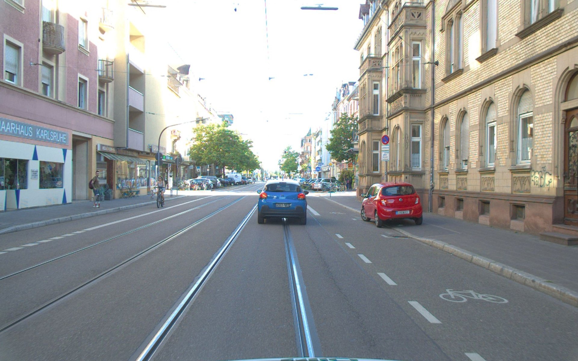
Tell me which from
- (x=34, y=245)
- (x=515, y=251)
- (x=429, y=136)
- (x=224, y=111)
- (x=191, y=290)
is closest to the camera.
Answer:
(x=191, y=290)

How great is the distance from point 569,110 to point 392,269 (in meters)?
7.07

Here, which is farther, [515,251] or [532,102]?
[532,102]

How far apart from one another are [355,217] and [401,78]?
7563 millimetres

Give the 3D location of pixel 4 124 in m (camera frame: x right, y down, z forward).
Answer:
(-11.39, -1.99, 19.19)

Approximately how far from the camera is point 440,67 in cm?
2122

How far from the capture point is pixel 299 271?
26.8 ft

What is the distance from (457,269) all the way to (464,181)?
10312 mm

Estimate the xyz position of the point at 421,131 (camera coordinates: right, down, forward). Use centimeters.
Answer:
(607, -208, 2304)

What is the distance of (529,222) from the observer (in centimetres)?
1339

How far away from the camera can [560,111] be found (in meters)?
12.3

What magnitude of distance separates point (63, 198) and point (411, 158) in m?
17.5

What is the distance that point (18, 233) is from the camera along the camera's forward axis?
14095mm

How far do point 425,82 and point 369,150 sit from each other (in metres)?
9.80

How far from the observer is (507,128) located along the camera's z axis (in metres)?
15.0

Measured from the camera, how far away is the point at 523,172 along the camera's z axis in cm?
1400

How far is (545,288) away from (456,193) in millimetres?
11891

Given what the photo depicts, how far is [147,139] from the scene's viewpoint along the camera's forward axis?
37595 mm

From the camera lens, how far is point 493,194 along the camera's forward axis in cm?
1578

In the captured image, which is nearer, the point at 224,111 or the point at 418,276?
the point at 418,276

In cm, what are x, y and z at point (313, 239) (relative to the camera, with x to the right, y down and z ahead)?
(51, 152, 1237)

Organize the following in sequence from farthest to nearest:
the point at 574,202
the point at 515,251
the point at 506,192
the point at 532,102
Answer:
the point at 506,192 > the point at 532,102 > the point at 574,202 > the point at 515,251

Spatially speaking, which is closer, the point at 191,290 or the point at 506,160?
the point at 191,290
